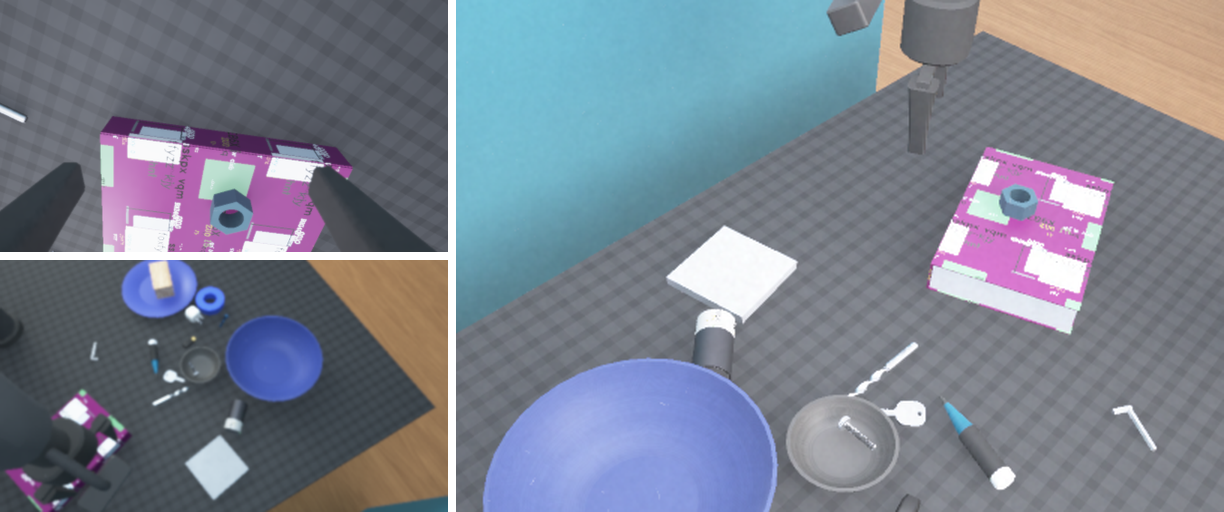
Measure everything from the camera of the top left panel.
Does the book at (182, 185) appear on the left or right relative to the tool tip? In the photo, the book at (182, 185) is found to the left of the gripper.
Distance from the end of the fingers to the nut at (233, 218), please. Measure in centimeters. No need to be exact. Measured at the fingertips, my distance to the nut at (233, 218) is 15 cm.
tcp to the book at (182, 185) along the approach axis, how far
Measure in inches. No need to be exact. The remaining forward travel before the fingers are even with the book at (182, 185) is 4 in.
